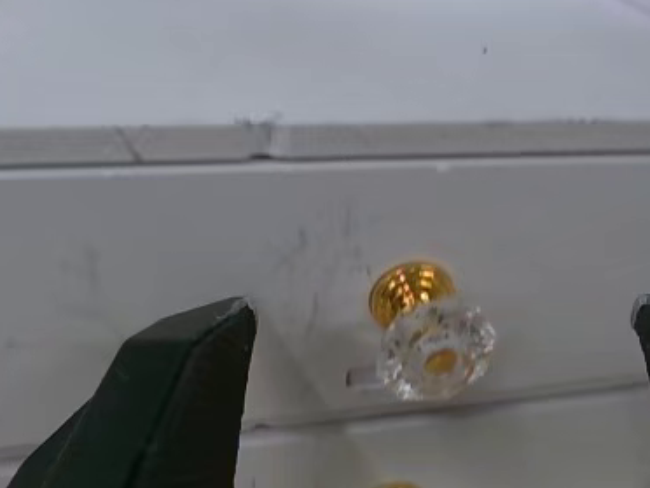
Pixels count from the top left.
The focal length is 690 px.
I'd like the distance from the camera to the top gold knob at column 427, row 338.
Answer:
About 4.2 in.
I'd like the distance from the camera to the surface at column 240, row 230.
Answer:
About 3.9 in.
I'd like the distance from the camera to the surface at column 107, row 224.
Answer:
About 3.8 in.
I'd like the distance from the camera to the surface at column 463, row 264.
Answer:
About 4.3 in.
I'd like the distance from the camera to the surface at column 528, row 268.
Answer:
About 4.4 in.
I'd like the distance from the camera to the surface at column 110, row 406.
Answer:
About 2.8 in.
